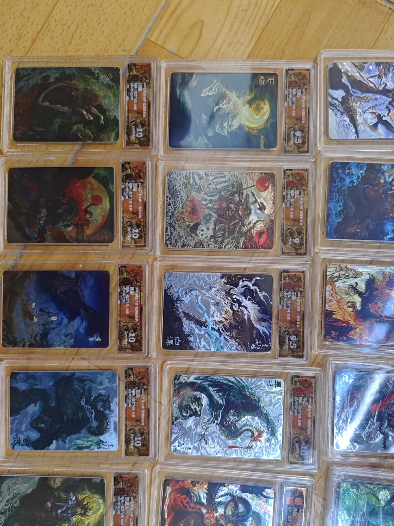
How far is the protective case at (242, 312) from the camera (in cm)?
34.0
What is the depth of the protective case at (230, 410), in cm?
33.7
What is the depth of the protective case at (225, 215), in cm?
34.3
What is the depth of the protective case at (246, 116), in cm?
34.5
